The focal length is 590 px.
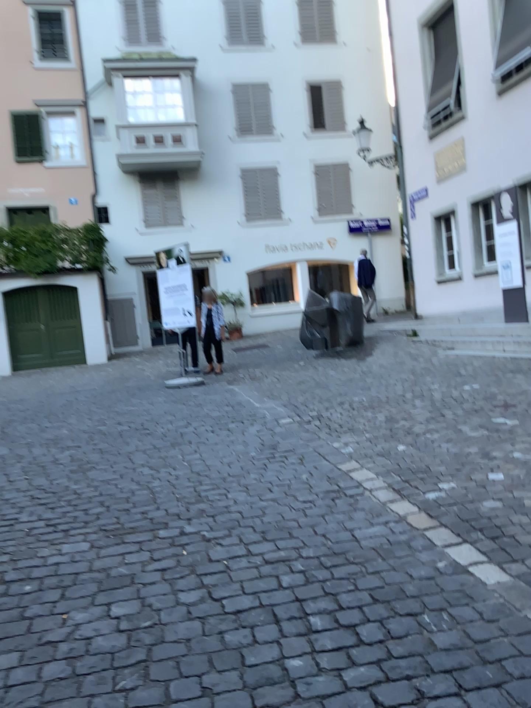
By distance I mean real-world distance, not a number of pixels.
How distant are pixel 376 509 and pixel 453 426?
65.1 inches

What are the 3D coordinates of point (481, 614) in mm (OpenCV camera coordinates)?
(816, 1008, 2211)

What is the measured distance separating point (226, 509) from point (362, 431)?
1.75 metres

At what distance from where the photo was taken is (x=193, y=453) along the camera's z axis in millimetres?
4785

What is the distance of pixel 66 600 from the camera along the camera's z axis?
101 inches

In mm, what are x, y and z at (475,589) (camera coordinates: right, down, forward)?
(856, 983, 2379)

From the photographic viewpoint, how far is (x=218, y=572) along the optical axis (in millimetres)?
2703

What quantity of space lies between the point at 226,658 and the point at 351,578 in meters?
0.70

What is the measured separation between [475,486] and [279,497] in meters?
1.16

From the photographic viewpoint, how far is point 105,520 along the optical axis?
3477 mm

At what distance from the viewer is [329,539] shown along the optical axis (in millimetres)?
2963

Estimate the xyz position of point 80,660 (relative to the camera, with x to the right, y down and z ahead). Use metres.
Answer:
(-0.67, 1.14, 2.13)

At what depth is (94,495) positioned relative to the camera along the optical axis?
156 inches

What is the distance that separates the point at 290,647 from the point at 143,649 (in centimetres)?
54

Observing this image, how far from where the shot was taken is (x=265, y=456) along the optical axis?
4.55 m

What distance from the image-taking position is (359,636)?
214cm

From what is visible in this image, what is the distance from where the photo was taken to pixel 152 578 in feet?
8.85
